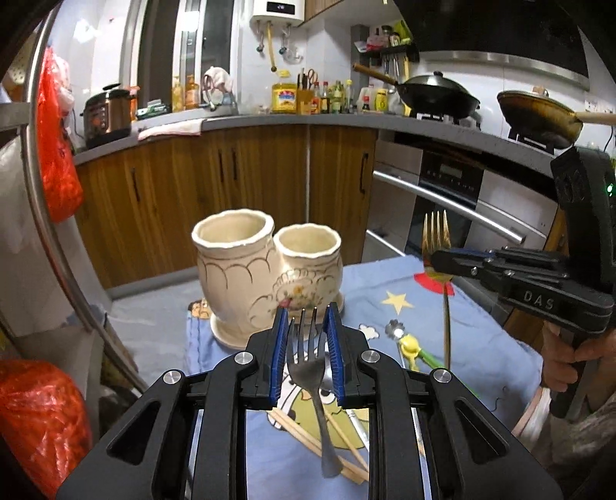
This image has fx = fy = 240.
What's the straight distance from the chopsticks at [308, 438] over to the tabletop at [500, 346]? Round it.
Answer:
30 centimeters
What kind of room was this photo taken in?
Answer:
It was taken in a kitchen with wooden cabinets and a grey countertop.
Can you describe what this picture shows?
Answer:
A gripper in the foreground holds a silver fork and another at the right holds a gold one, with a two-pot ceramic holder and other utensils on a blue printed cloth, and pans on a stove behind.
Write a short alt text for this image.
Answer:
Two black grippers each hold a fork near a cream ceramic holder on a cloth-covered table.
Please tell me the depth of the ceramic holder at [265, 277] as seen from the camera. Round it.
Answer:
About 23 centimeters.
Estimate how far from the lens the silver fork at [310, 370] is. Round it.
Answer:
I'd estimate 12 centimeters.
